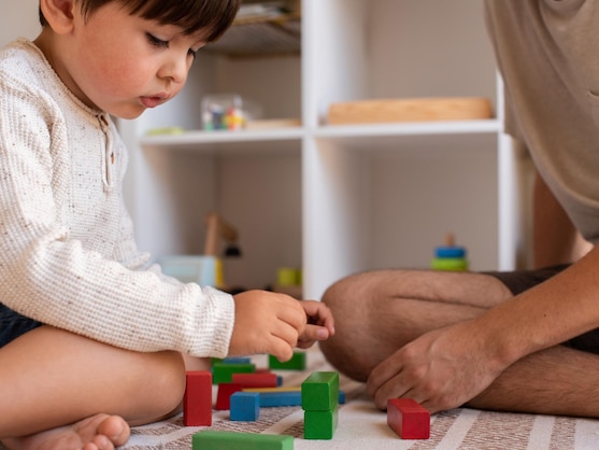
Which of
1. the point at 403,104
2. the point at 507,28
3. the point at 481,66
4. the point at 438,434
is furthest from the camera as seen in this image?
the point at 481,66

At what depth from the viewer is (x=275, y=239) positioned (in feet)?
7.52

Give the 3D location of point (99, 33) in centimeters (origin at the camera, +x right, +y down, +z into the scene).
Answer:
(-22, -21, 93)

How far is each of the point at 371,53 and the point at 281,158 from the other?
1.19 ft

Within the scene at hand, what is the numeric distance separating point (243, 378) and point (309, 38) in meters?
0.88

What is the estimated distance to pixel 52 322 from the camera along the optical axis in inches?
32.2

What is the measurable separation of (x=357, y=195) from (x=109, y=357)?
134cm

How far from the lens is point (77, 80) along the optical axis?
0.97 meters

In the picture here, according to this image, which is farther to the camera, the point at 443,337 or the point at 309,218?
the point at 309,218

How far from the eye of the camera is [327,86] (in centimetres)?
187

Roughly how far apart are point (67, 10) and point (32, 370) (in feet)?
1.34

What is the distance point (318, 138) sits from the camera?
1.80 meters

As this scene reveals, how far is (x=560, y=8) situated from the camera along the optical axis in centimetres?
116

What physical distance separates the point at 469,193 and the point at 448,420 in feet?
3.99

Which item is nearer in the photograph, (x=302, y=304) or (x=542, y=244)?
(x=302, y=304)

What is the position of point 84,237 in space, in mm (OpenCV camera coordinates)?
(-253, 15, 998)

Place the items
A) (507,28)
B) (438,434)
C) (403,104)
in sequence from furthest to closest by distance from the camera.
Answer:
(403,104) > (507,28) > (438,434)

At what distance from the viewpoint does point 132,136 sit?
190 centimetres

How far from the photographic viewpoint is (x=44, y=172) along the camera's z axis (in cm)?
87

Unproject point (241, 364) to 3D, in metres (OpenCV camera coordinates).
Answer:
(-0.09, 0.21, 1.29)

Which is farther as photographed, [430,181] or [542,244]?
[430,181]

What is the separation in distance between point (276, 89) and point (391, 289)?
1.23 m

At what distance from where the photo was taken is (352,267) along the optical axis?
2.04 metres
